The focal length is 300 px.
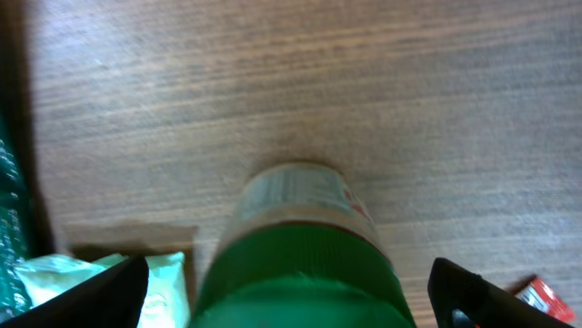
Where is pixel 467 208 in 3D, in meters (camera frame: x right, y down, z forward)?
(0.093, 0.023, 0.152)

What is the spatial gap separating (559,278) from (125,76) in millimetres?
252

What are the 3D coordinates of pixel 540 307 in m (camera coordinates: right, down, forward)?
(0.141, 0.080, 0.163)

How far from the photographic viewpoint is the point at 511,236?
0.157 m

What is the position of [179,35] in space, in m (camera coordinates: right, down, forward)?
(-0.048, -0.056, 0.130)

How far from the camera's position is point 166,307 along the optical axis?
0.508ft

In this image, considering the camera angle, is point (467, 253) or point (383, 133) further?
point (467, 253)

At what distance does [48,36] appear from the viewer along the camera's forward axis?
132 millimetres

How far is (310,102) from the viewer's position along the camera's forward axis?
0.137 m

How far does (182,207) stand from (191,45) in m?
0.081

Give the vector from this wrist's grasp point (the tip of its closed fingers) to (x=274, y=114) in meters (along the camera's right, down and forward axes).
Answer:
(-0.006, -0.058, 0.045)

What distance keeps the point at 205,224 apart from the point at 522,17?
0.577ft

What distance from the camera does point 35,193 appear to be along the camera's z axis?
15.7cm

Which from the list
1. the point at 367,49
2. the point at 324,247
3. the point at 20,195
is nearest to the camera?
the point at 324,247

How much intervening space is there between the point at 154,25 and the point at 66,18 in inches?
1.54

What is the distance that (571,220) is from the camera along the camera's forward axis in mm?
152

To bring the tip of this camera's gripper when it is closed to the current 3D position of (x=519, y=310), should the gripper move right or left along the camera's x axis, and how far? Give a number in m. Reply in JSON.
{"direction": "right", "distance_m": 0.049}

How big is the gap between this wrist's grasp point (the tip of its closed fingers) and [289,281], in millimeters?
30

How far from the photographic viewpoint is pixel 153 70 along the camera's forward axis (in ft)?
0.442

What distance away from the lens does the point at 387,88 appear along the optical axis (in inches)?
5.28

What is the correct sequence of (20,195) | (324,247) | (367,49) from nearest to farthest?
(324,247) < (367,49) < (20,195)

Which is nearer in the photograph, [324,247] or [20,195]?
[324,247]

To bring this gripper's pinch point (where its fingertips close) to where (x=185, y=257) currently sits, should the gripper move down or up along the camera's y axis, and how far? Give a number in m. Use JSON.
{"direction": "down", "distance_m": 0.019}

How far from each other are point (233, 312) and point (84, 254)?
0.494ft

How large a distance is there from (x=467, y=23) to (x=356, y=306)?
0.410ft

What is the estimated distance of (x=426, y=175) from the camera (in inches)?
5.78
